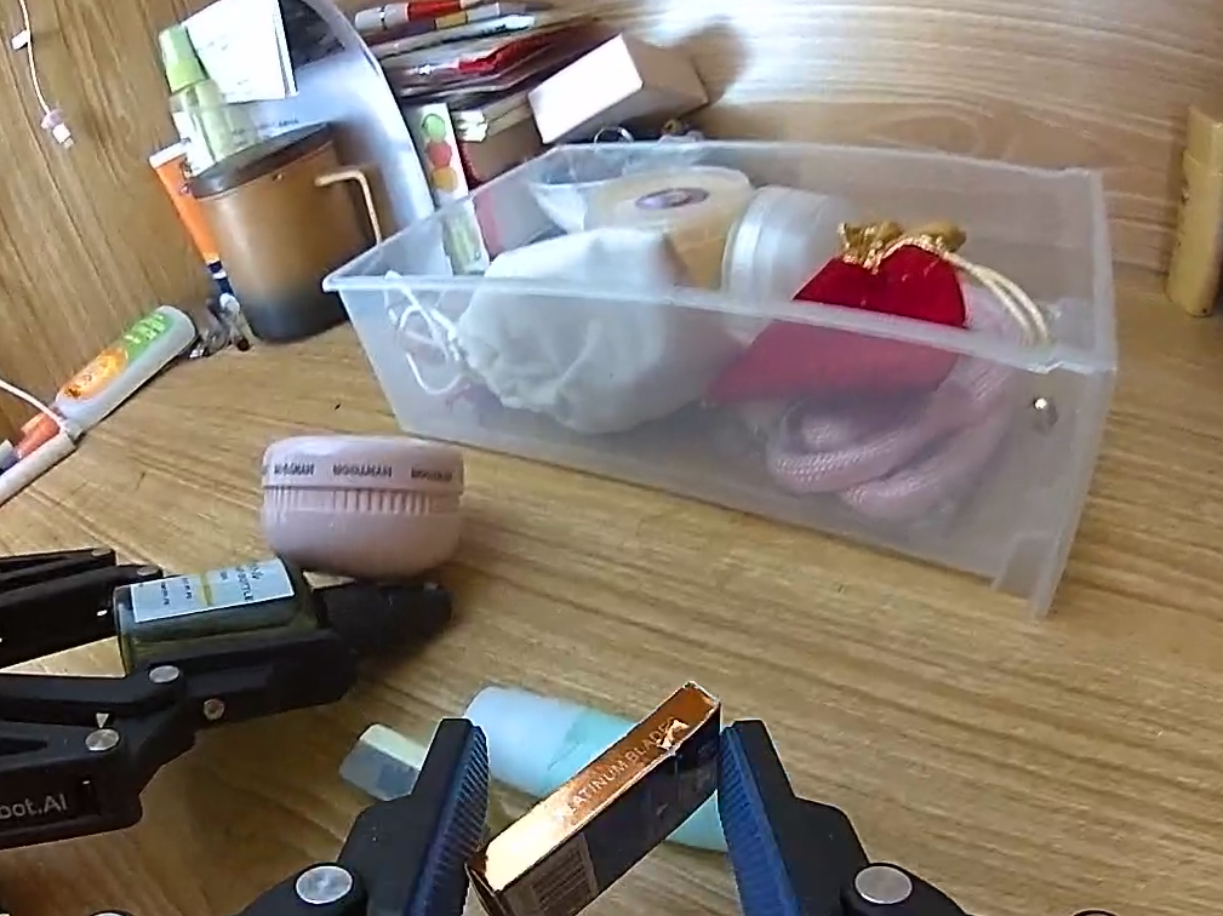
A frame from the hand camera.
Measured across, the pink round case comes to 3.9 cm.
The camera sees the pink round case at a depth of 19.4 cm.
